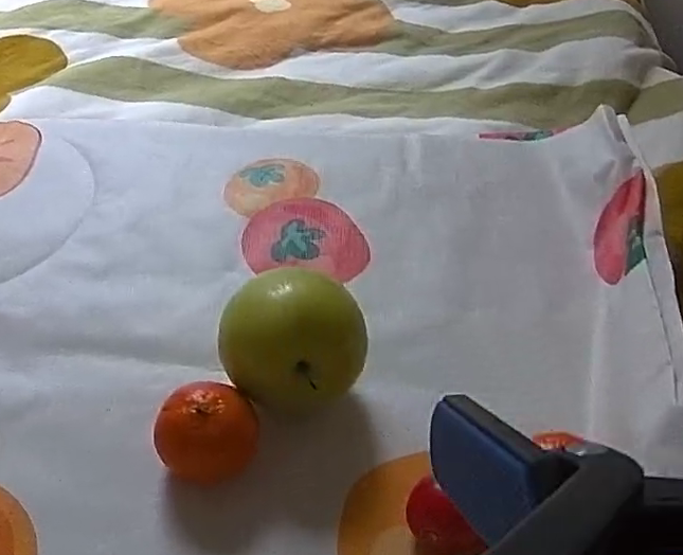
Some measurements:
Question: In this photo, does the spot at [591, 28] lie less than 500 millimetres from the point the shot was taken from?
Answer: no

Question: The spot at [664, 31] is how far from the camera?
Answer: 1159 millimetres

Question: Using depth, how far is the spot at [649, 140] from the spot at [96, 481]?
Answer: 612 millimetres

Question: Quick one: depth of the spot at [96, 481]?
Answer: 273 millimetres

